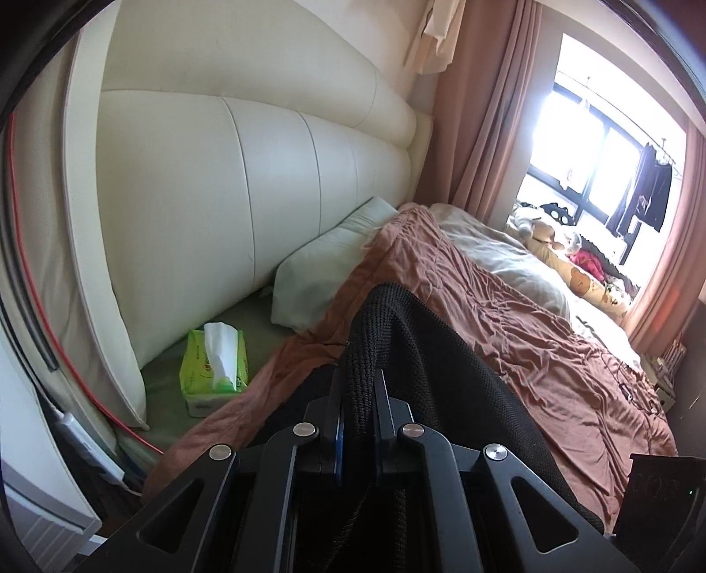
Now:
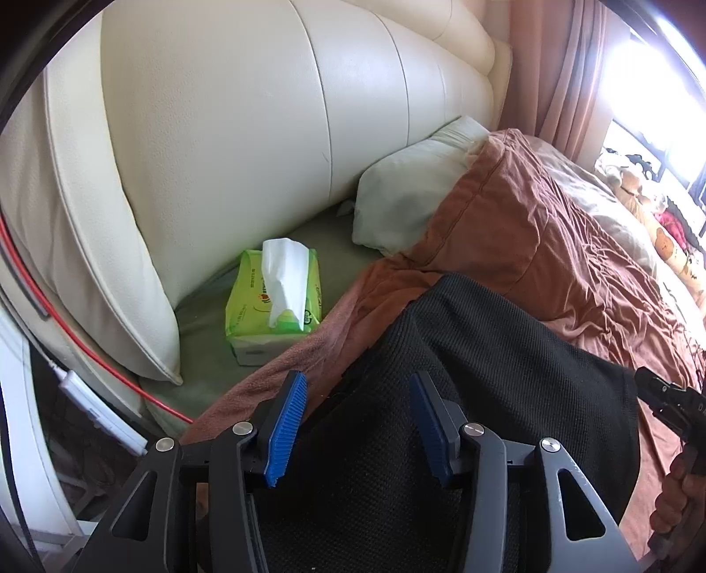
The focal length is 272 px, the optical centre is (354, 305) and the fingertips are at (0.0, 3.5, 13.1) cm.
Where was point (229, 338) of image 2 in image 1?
[184, 395]
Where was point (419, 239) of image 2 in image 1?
[321, 320]
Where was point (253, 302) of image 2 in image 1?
[199, 370]
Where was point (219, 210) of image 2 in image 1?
[173, 301]
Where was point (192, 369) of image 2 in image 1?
[155, 418]
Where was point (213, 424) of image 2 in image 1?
[180, 454]
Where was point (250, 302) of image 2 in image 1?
[197, 370]
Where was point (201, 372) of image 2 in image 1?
[163, 420]
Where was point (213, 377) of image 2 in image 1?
[172, 425]
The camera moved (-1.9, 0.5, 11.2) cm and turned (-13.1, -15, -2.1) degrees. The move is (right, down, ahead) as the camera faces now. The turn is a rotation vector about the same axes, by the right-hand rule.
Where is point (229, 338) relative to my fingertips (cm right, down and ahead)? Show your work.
Same point in image 1: (184, 395)
Lens distortion: too large to triangulate
Estimated depth ~ 22.9 cm
Right of the camera ~ -11.4 cm
Down from the camera ~ 3.1 cm
From the fingertips = (right, down, depth) - fingertips = (-11.4, 3.1, 22.9) - (0.0, 3.5, 13.1) = (-11.4, -0.4, 9.8) cm
If I closed now, would that point be between the fingertips? no
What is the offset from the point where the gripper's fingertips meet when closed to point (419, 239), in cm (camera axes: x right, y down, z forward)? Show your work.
Same point in image 1: (321, 320)
Lens distortion: too large to triangulate
Estimated depth ~ 34.8 cm
Right of the camera ~ 8.8 cm
Down from the camera ~ -8.7 cm
From the fingertips = (right, down, depth) - fingertips = (8.8, -8.7, 34.8) - (0.0, 3.5, 13.1) = (8.8, -12.2, 21.7) cm
If I closed now, would that point be between the fingertips? no
